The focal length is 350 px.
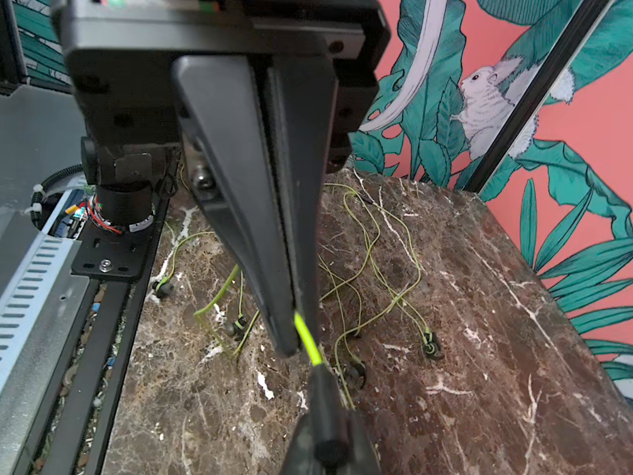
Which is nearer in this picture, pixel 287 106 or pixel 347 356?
pixel 287 106

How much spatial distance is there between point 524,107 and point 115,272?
86.3 centimetres

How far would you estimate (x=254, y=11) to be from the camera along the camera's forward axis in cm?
10.9

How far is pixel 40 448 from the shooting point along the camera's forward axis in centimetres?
29.8

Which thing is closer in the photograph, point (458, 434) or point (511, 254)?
point (458, 434)

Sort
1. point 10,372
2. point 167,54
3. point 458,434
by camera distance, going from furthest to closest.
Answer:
point 458,434 > point 10,372 > point 167,54

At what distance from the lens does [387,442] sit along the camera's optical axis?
14.99 inches

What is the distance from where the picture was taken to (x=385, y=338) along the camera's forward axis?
47.6 cm

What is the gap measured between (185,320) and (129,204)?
15.3 centimetres

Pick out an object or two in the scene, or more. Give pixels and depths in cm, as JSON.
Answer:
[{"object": "dark plug", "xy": [325, 407], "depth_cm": 8.3}]

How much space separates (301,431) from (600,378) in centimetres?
67.6

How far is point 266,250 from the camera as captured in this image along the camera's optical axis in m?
0.097

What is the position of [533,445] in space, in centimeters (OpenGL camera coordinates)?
(27.2, -24.2, -43.2)

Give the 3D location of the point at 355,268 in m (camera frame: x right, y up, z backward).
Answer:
(0.063, -0.047, -0.553)

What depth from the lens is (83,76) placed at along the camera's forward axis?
0.313 ft

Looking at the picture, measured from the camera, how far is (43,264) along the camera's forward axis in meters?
0.403

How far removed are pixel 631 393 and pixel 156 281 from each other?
2.450 feet

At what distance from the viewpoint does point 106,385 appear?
1.129 ft
